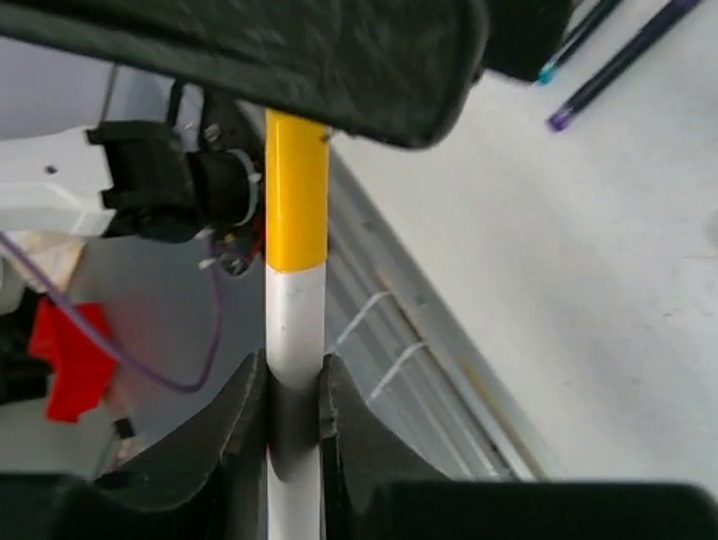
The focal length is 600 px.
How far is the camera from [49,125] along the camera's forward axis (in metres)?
0.741

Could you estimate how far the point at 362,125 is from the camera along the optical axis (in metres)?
0.058

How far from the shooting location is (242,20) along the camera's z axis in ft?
0.184

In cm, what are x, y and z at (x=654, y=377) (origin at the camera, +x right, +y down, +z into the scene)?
(14.7, 5.4, 30.5)

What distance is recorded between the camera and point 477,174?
36.9 centimetres

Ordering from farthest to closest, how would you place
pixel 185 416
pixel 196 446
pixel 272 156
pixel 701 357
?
pixel 185 416, pixel 701 357, pixel 272 156, pixel 196 446

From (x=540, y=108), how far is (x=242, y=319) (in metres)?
0.352

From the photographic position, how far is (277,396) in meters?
0.129

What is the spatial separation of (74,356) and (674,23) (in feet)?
2.510

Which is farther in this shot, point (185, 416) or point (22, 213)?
point (185, 416)

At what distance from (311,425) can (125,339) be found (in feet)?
2.468

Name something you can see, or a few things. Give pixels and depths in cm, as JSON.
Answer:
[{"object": "dark pens", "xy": [680, 6], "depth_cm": 27.6}, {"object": "slim pen", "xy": [292, 311], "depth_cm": 12.2}]

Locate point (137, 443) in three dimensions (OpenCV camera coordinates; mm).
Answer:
(-315, 247, 827)

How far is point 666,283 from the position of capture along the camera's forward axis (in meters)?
0.297

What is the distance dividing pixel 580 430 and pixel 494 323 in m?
0.077

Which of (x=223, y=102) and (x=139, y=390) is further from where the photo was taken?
(x=139, y=390)

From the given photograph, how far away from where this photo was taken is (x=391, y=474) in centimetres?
7.6

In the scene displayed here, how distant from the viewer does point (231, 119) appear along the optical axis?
1.786 ft
